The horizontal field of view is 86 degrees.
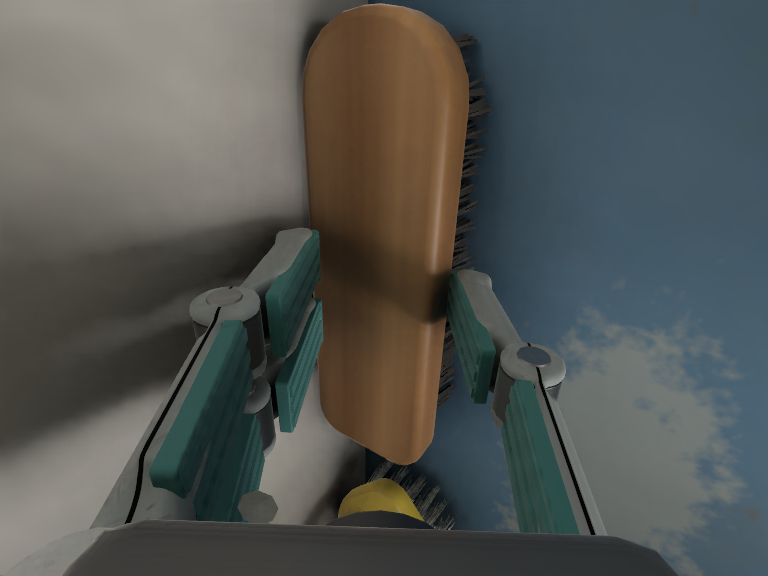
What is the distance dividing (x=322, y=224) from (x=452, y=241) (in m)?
0.05

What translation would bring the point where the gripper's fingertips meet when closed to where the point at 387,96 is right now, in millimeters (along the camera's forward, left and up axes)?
(-15, -1, 64)

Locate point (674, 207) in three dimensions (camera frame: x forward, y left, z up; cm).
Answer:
(12.3, -8.7, 2.4)

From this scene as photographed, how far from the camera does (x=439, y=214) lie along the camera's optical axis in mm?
125

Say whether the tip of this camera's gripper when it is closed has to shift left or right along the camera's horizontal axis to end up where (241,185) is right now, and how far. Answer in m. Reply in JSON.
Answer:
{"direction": "left", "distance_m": 0.044}

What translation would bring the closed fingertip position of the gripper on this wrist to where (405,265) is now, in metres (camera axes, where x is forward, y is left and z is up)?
(0.004, -0.007, 0.016)

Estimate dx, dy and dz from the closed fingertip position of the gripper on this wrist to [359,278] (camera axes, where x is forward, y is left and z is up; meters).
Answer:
(0.018, 0.009, 0.012)

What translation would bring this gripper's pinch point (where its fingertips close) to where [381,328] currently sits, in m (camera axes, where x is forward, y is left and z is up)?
(0.021, 0.001, -0.006)

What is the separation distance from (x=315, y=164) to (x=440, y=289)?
0.199 ft

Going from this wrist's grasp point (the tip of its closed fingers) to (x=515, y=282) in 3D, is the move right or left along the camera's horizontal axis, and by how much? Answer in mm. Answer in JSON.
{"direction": "right", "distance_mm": 51}

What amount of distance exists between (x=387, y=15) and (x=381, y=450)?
0.526 ft

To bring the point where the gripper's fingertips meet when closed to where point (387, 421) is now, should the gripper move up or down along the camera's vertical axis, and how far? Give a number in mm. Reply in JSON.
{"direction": "down", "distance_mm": 47}

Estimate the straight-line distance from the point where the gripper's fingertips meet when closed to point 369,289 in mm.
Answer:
20

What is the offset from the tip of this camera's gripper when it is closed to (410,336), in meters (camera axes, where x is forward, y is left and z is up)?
(0.014, -0.009, -0.008)

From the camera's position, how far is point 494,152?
14.6 cm

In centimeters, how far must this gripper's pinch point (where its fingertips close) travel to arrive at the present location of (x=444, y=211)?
3.8

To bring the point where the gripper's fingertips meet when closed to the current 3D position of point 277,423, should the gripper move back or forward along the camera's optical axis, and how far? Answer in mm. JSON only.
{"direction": "forward", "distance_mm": 42}

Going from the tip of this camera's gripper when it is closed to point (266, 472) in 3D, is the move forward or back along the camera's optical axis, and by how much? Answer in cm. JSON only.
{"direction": "forward", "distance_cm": 4.5}

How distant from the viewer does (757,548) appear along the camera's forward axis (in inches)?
5.74

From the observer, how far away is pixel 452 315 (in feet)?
0.46
